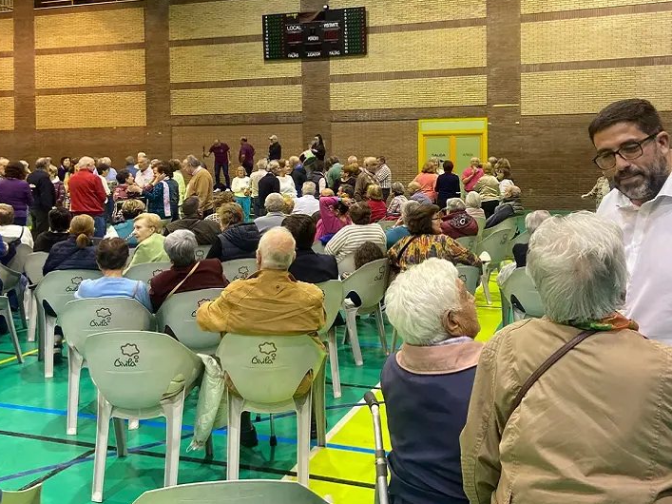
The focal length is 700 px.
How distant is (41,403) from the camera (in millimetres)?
5580

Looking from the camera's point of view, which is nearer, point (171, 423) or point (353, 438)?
point (171, 423)

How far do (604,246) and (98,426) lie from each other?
3.16m

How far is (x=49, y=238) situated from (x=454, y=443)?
6175mm

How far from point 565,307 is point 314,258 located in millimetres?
3940

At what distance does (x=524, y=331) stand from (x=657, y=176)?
33.3 inches

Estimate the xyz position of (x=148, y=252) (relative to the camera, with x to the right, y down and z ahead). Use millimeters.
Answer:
(-1796, 5, 6796)

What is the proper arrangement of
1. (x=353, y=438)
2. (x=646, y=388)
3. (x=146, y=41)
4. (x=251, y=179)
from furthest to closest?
(x=146, y=41), (x=251, y=179), (x=353, y=438), (x=646, y=388)

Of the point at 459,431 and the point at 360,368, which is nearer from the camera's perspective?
the point at 459,431

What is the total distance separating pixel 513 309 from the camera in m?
5.59

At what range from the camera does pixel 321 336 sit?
17.5 ft

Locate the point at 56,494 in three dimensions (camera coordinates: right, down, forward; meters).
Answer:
(-1.55, 1.35, 3.96)

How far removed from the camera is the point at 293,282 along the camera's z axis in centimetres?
388

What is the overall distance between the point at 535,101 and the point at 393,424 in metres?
17.0

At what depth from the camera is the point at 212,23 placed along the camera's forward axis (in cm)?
2084

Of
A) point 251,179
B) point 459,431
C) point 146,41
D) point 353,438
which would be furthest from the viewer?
point 146,41

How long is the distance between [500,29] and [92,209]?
11351 mm

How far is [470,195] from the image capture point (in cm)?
934

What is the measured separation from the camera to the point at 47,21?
2287cm

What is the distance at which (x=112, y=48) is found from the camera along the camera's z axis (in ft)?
72.5

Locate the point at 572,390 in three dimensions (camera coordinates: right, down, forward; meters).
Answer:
(0.49, 0.29, 1.43)

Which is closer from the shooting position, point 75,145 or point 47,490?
point 47,490

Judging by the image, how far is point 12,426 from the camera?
16.6ft
